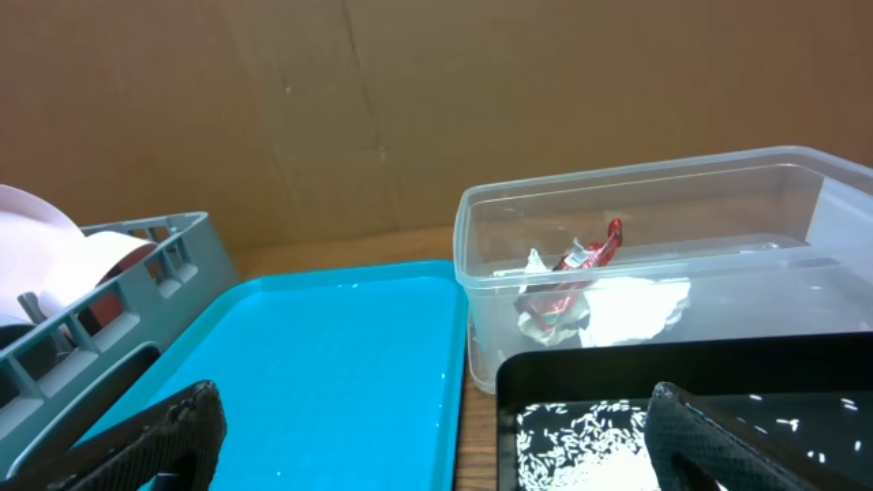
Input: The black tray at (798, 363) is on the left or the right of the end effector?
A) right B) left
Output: A) right
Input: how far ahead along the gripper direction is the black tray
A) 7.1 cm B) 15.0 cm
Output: B) 15.0 cm
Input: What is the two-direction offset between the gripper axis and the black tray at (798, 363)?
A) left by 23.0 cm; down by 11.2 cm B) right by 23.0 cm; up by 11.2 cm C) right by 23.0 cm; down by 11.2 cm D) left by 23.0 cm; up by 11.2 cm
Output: C) right by 23.0 cm; down by 11.2 cm
